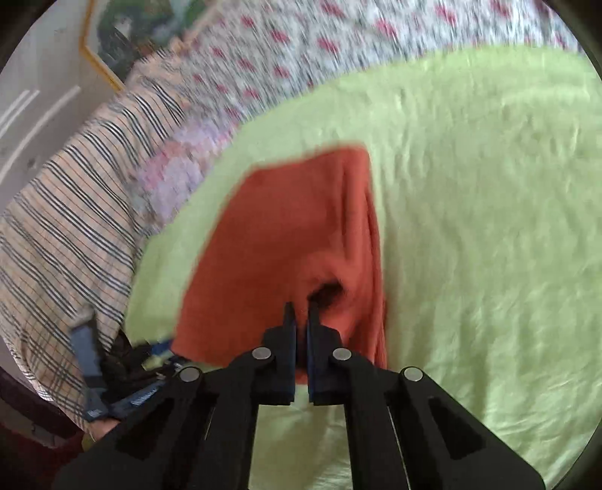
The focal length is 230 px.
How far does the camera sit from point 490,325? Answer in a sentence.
It's 9.8cm away.
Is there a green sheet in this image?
yes
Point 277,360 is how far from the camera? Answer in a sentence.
It's roughly 8.1cm from the lens.
